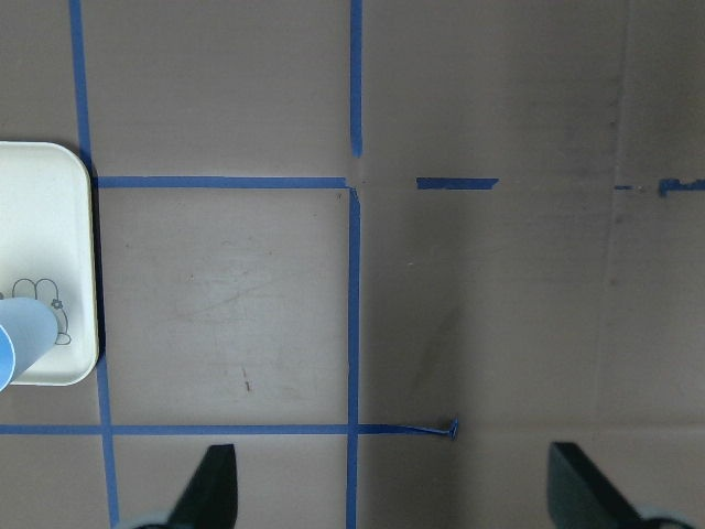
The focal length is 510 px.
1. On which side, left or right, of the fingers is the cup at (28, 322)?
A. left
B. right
A
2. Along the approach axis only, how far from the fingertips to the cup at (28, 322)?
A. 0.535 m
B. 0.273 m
B
